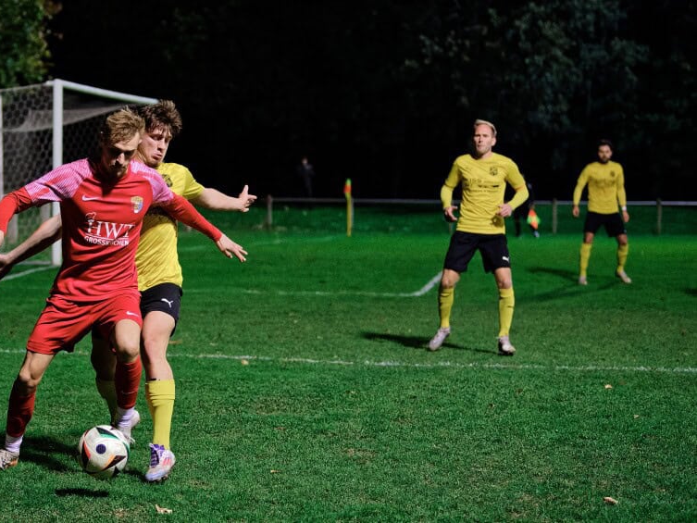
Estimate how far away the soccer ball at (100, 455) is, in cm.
528.9
